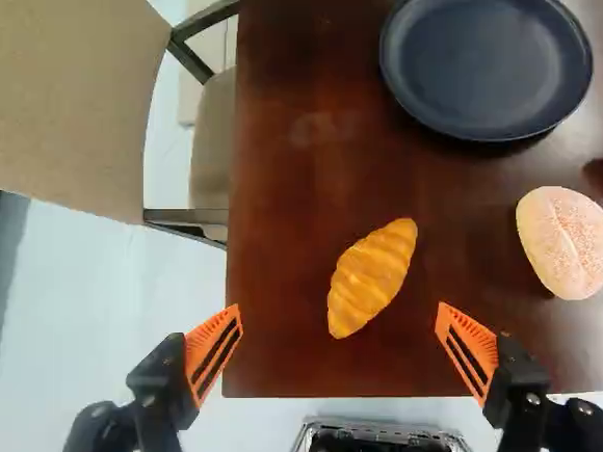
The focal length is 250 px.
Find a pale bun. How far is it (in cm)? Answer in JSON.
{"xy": [566, 242], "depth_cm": 21.8}
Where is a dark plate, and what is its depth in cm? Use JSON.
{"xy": [487, 68], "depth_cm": 30.6}
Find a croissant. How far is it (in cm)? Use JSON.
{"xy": [372, 276], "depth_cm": 23.7}
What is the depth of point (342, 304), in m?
0.242
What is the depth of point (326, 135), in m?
0.316
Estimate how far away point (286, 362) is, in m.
0.273
